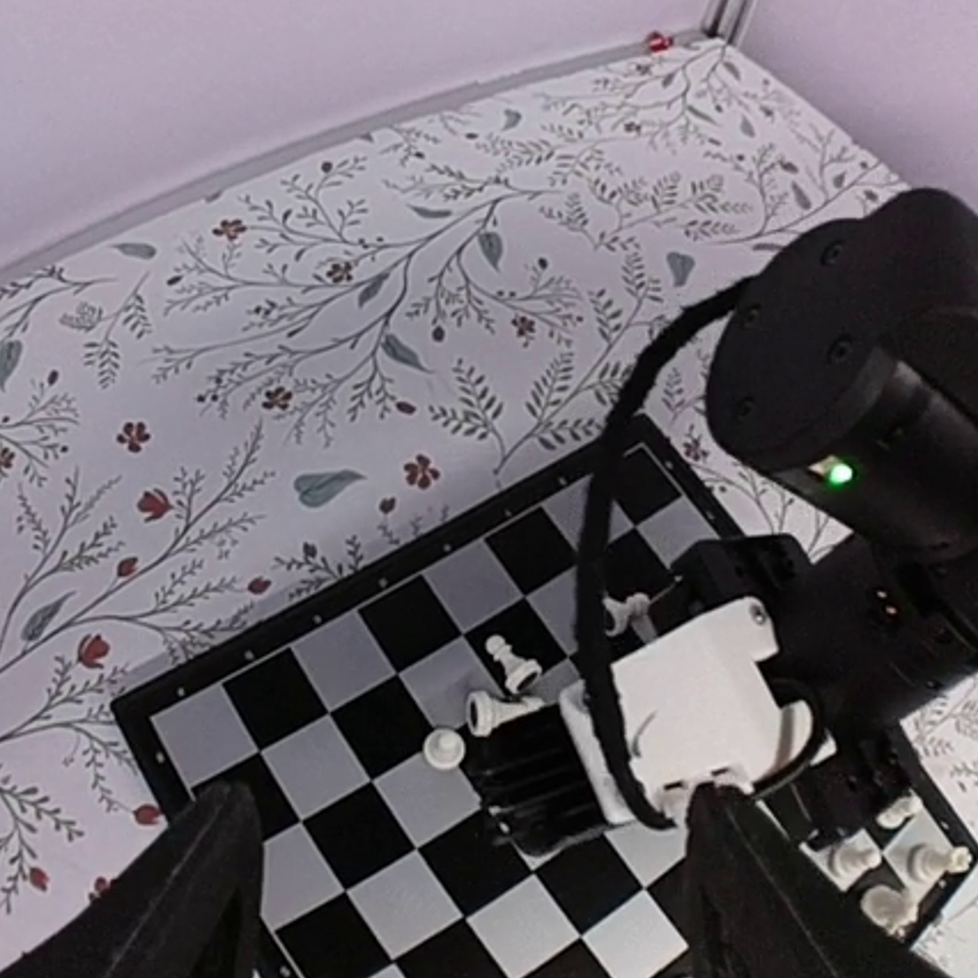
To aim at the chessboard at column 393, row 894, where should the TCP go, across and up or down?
2.9 cm left / 17.8 cm down
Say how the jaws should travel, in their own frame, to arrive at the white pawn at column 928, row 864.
20.4 cm right / 20.5 cm down / 10.1 cm forward
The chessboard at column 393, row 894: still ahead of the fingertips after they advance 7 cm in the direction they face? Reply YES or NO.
YES
